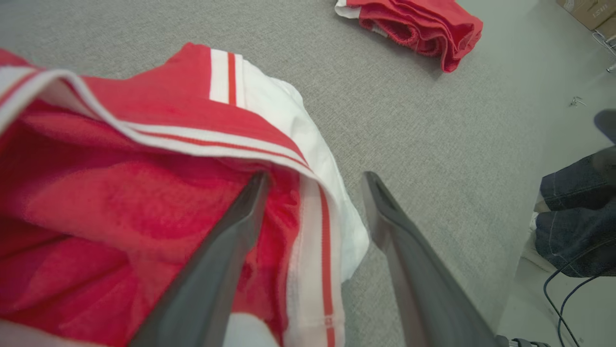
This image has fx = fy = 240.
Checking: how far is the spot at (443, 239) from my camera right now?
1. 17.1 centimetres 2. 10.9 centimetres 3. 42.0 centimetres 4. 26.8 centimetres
1. 17.1 centimetres
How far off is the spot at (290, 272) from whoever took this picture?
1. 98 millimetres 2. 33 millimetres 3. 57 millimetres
1. 98 millimetres
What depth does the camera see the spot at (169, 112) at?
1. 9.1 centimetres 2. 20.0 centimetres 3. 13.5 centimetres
1. 9.1 centimetres
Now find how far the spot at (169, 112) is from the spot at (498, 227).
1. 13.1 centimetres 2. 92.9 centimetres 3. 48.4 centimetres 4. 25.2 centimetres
4. 25.2 centimetres
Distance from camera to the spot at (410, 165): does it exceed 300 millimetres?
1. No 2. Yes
1. No
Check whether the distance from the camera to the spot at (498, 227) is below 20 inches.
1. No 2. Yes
2. Yes
